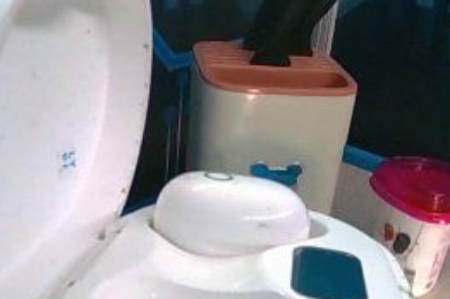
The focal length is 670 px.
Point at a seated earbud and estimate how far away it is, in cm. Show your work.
Location: (229, 208)
Edges: (154, 208), (310, 224)
Span in pixels = sqrt((310 - 154)^2 + (224 - 208)^2) = 157 px
Actual span ≈ 2.0 cm
Depth = focal length * actual span / span in pixels = 670 * 2.0 / 157 = 8.5 cm
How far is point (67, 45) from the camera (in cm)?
8.1
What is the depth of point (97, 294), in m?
0.07
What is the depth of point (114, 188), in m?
0.10
